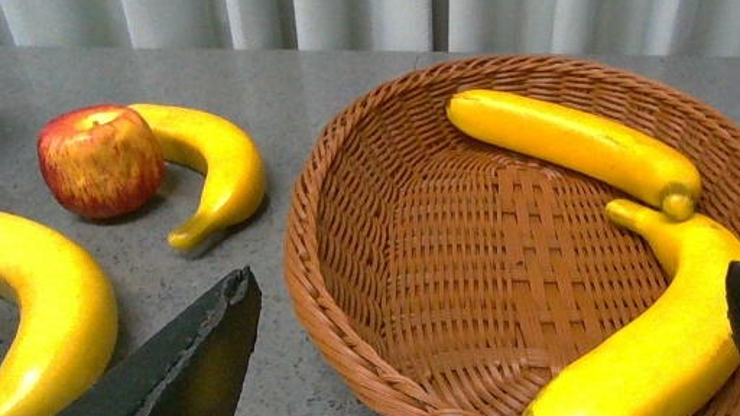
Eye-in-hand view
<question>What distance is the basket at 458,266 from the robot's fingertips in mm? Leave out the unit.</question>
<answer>229</answer>
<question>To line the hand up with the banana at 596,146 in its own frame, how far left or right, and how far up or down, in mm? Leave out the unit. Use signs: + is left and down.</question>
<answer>[-100, 113]</answer>
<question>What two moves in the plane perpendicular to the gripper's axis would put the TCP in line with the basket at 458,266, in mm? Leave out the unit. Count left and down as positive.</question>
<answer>[-9, 148]</answer>
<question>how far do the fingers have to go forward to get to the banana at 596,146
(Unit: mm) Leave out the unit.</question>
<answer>250</answer>
